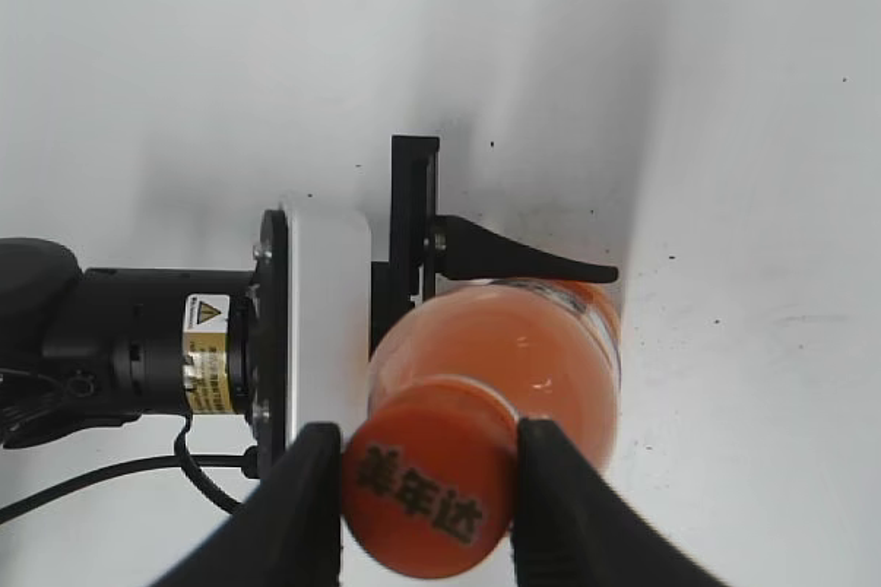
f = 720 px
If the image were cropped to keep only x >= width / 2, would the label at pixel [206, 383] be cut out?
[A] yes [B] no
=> A
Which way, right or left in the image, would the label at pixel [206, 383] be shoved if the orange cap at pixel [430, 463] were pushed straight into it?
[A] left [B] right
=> A
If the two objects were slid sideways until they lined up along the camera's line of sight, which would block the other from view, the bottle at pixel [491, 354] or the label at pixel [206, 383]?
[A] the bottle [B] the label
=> A
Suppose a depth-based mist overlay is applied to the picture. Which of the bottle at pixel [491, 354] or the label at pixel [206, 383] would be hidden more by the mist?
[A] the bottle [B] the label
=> B
